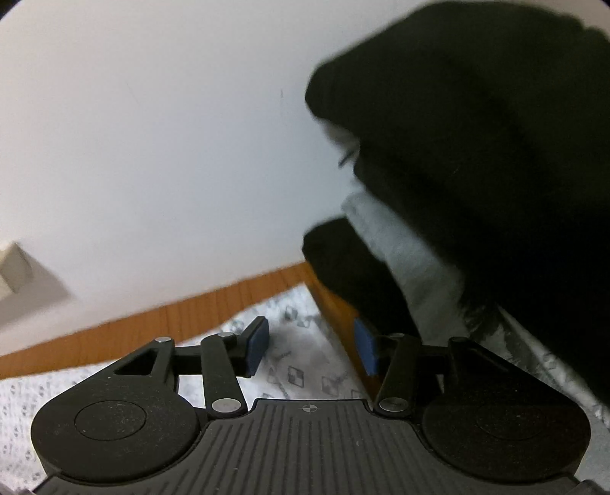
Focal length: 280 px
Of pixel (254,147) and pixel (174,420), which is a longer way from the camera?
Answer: pixel (254,147)
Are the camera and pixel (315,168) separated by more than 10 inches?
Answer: nope
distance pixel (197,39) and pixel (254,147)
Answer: 3.3 inches
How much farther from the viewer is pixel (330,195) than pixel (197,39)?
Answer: 3.9 inches
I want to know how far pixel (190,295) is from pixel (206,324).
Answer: 1.3 inches
